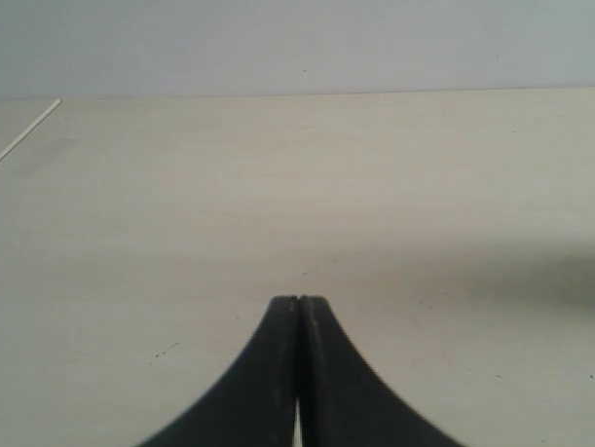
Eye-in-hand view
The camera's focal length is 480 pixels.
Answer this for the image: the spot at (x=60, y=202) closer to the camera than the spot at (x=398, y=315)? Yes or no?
no
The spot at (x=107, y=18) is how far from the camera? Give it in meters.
0.614
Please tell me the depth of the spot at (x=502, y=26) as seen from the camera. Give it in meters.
0.604
